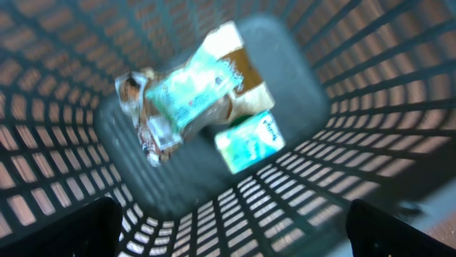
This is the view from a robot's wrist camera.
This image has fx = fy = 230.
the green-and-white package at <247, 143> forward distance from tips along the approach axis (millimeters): 174
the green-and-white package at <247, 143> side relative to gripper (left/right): right
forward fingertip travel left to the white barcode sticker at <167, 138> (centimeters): 23.9
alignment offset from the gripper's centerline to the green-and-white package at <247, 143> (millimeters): 23 to the right / 66 down
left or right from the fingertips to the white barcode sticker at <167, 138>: left
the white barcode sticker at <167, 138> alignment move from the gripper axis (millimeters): 94 to the left / 96 down
